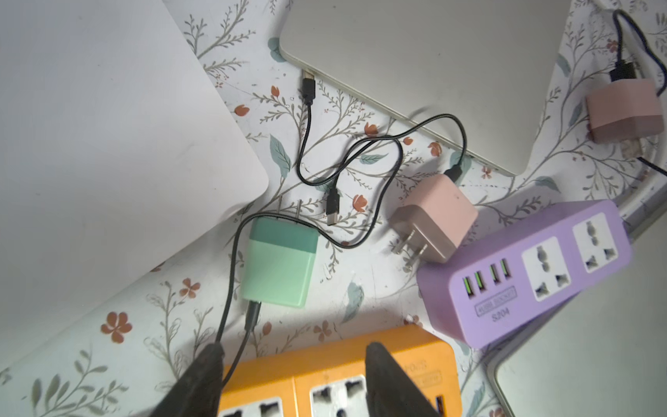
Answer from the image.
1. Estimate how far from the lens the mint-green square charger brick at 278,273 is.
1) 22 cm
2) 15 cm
2
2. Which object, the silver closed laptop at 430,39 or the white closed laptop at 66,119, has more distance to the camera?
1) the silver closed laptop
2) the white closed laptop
1
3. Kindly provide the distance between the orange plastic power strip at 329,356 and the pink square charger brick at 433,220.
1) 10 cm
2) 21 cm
1
